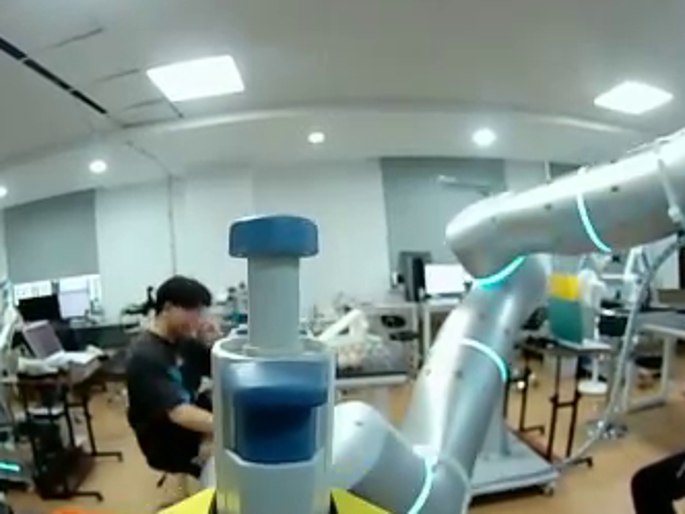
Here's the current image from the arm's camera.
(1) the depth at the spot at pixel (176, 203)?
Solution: I'd say 505.5 cm.
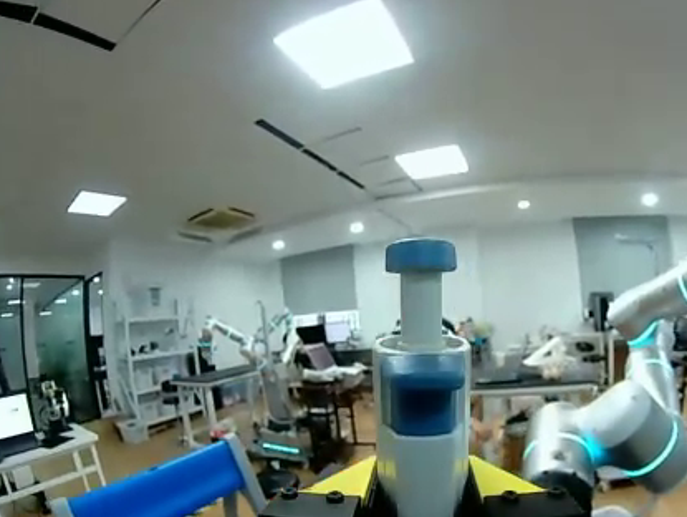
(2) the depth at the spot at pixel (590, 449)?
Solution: I'd say 32.0 cm.
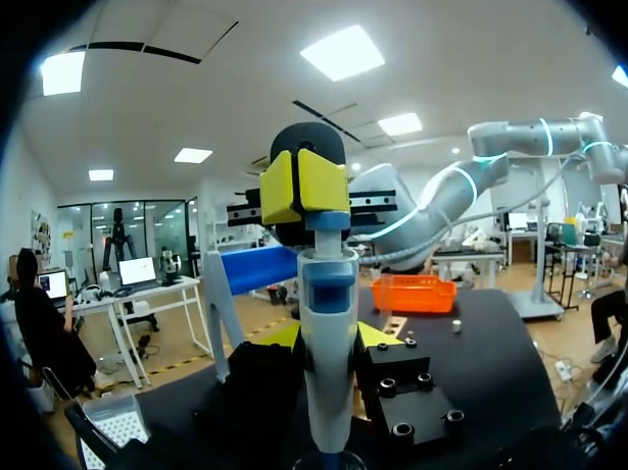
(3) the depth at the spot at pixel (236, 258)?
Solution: I'd say 33.0 cm.
